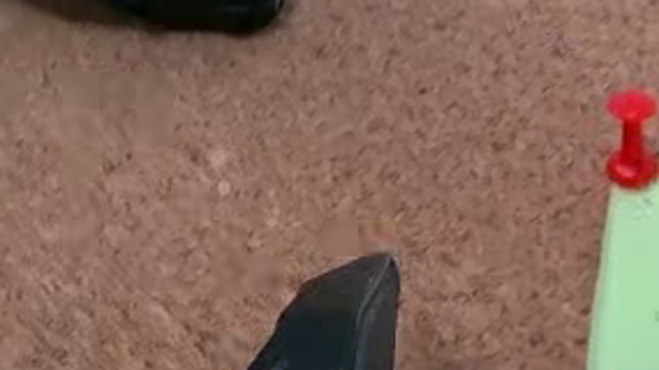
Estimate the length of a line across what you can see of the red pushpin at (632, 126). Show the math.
Physical span ≈ 1.4 cm
Endpoints: (632, 91), (632, 188)
Span in the image = 188 − 91 = 97 px
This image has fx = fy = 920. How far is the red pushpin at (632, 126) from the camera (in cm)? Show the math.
Distance from the camera = focal length × physical span ÷ span in the image = 920 × 1.4 ÷ 97 = 13.3 cm
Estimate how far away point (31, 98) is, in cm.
15.7
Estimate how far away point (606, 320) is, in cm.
11.5
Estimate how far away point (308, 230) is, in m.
0.131
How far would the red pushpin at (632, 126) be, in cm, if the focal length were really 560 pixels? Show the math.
Distance from the camera = focal length × physical span ÷ span in the image = 560 × 1.4 ÷ 97 = 8.1 cm
